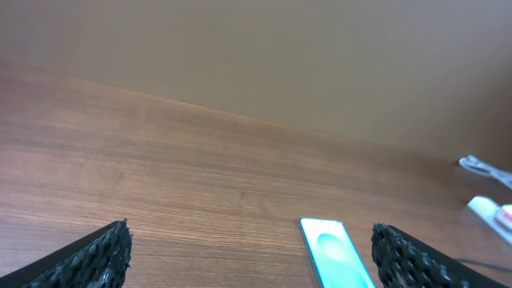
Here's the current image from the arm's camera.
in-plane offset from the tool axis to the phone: 10.3 cm right, 20.2 cm down
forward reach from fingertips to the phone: 14.1 cm
